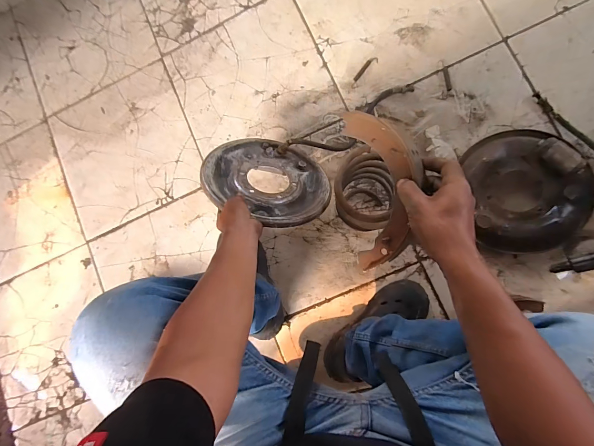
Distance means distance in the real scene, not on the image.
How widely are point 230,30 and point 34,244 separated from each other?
0.83 meters

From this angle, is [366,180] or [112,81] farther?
[112,81]

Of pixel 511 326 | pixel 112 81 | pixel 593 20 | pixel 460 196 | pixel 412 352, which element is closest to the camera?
pixel 511 326

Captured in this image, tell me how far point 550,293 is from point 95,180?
3.970 ft

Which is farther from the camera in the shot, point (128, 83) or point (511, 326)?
point (128, 83)

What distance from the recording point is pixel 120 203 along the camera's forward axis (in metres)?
0.85

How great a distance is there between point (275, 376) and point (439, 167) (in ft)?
1.13

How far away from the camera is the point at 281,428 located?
1.221ft

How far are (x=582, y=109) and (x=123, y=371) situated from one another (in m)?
1.00

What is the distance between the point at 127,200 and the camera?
2.770ft

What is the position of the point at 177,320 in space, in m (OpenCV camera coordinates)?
(-0.129, 0.105, 0.320)

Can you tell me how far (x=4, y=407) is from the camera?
33.32 inches

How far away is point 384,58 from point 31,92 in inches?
40.65

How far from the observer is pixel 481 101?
2.383 feet

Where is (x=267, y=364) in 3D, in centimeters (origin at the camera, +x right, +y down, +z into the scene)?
(-4.1, 19.4, 40.7)

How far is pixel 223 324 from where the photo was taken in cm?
32.8

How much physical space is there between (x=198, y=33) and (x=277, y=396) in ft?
3.01

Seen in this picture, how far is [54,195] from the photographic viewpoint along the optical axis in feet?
2.87

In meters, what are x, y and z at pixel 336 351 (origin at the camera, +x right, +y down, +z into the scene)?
(0.087, 0.286, 0.663)

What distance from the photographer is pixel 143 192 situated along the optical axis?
2.739 feet

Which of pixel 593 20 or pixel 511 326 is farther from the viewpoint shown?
pixel 593 20

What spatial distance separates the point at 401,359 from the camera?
0.52 m

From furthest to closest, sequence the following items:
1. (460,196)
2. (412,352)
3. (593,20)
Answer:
(593,20) > (412,352) > (460,196)
